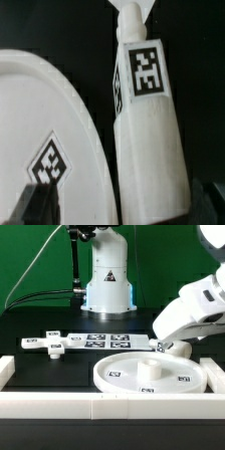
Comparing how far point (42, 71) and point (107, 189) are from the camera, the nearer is point (107, 189).
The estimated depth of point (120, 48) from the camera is 11.4 cm.
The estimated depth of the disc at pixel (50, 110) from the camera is 13.7 cm.
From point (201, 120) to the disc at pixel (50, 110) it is 12.8 cm.
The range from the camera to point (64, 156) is 12.9 cm.
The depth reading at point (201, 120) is 13.3 cm.
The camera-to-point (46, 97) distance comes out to 13.9 cm.
